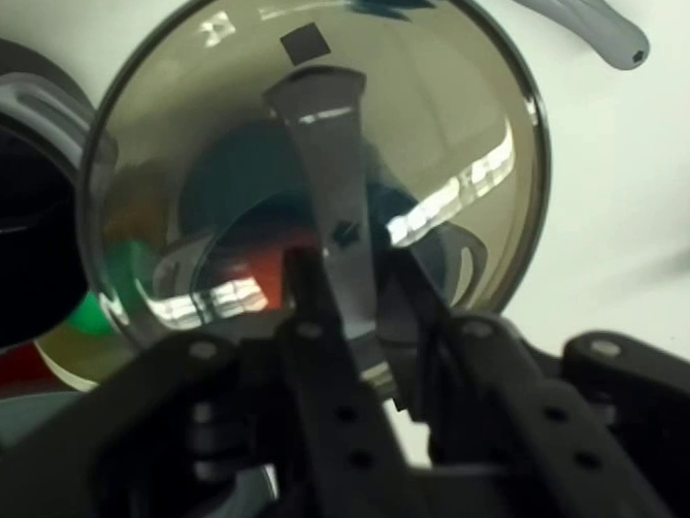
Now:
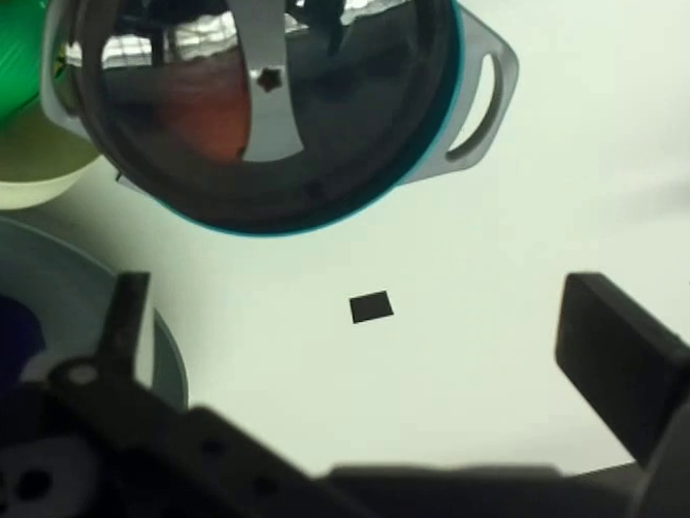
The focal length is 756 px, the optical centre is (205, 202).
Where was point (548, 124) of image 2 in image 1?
hidden
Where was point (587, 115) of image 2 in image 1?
[557, 230]
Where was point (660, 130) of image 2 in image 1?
[619, 231]
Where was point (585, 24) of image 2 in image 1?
hidden
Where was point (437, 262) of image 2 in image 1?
hidden
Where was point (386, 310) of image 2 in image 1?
hidden
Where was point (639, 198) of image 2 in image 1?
[614, 282]
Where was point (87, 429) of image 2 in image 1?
on the gripper
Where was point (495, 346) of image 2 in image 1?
hidden
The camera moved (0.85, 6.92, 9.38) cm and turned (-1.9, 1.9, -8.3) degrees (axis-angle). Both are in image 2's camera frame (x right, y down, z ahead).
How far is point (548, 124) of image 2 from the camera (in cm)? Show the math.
Same point in image 1: hidden, so can't triangulate
Depth by eye ≈ 34.5 cm
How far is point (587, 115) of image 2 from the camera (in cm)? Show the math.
Same point in image 1: (557, 230)
Lens distortion: small
Without the rotation = (557, 230) rotated by (1.9, -1.9, 8.3) degrees = (521, 253)
Shift in y = 253 - 115 = 138 px
Pixels from centre = 253 - 202 = 51 px
Depth = (focal length × move down - pixels from centre × move ahead) / shift = (756 × 6.92 - 51 × 9.38) / 138 = (5231.52 - 478.38) / 138 = 4753.14 / 138 = 34.4 cm
